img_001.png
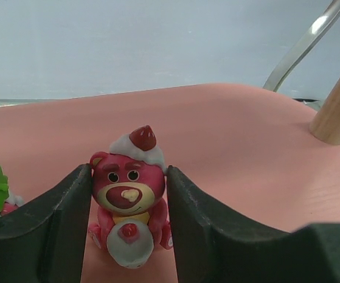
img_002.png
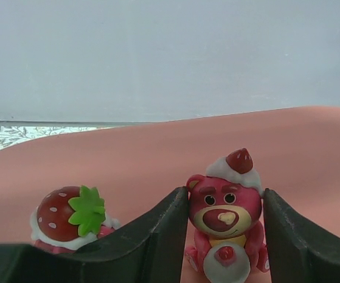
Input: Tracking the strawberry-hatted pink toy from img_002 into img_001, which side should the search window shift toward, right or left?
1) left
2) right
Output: 1
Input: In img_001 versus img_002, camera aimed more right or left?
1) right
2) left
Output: 1
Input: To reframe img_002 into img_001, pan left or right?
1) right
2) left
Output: 1
